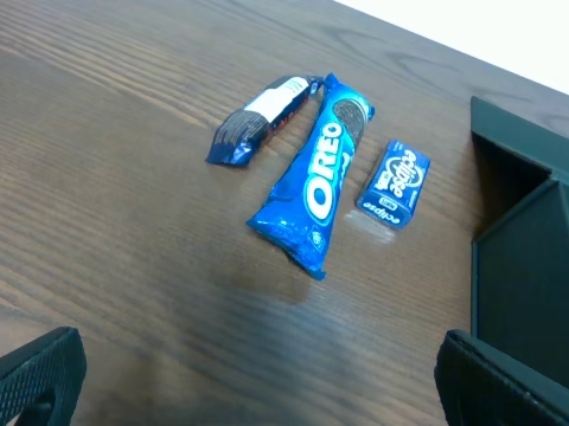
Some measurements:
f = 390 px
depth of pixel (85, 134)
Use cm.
26.7

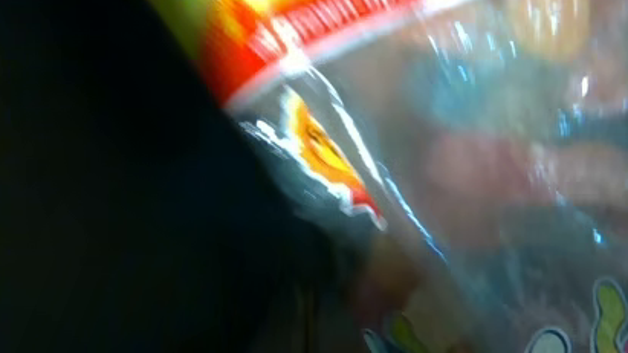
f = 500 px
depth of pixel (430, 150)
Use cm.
9.3

